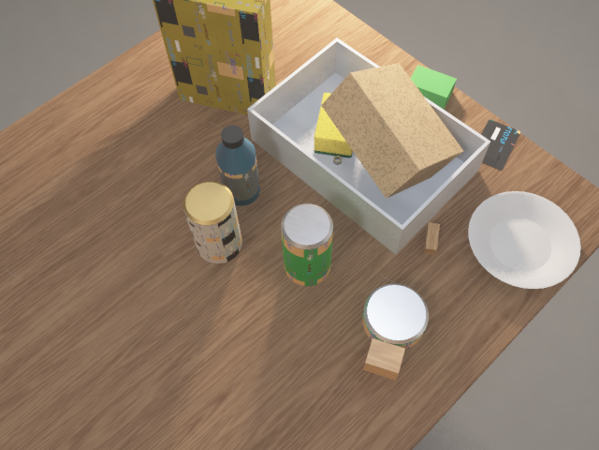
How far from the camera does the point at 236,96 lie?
1.001m

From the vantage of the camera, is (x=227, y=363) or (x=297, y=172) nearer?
(x=227, y=363)

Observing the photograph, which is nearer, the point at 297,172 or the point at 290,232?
the point at 290,232

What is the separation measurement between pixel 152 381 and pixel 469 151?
0.564 m

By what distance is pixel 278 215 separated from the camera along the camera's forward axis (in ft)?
3.094

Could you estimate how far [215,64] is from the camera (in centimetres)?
94.9

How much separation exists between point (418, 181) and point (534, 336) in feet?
2.594

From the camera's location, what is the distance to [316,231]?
790 mm

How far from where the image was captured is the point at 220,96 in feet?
3.324

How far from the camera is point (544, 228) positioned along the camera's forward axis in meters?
0.920

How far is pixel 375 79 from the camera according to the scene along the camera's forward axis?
2.906 ft

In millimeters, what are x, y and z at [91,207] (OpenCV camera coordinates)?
(-315, -26, 955)

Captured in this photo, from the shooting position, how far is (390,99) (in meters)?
0.880

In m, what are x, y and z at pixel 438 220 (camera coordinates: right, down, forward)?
(0.206, -0.006, 0.934)

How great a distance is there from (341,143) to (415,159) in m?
0.156

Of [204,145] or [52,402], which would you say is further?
[204,145]

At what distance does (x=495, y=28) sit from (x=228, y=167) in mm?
1471
